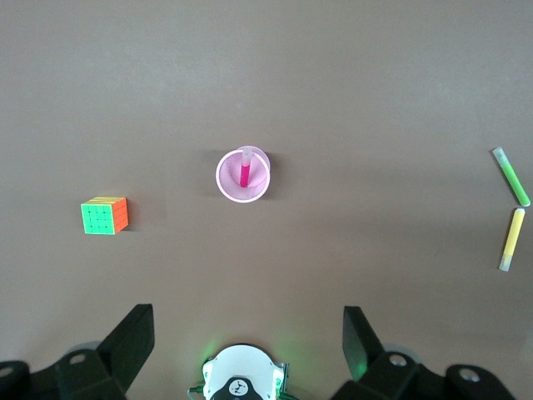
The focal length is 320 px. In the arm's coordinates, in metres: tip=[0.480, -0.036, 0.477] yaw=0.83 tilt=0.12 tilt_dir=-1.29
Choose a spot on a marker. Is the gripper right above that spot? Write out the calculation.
Marker: pixel (243, 171)
Where the gripper would land: (279, 187)
Gap right in the picture ≈ -0.061 m
Gap up in the picture ≈ 0.039 m
Picture right, in the arm's axes = (cos(yaw), sin(yaw)) = (cos(0.83), sin(0.83)) = (0.675, 0.738)
Picture up, in the arm's axes = (-sin(yaw), cos(yaw)) = (-0.738, 0.675)
Move = gap right * picture right + gap up * picture up = -0.061 * (0.675, 0.738) + 0.039 * (-0.738, 0.675) = (-0.070, -0.019) m
Goal = tip + move = (0.480, -0.036) + (-0.070, -0.019) = (0.410, -0.055) m
Length of the move = sqrt((-0.070)^2 + (-0.019)^2) = 0.073 m
Lined up (within 0.02 m)? 0.073 >= 0.02, so no
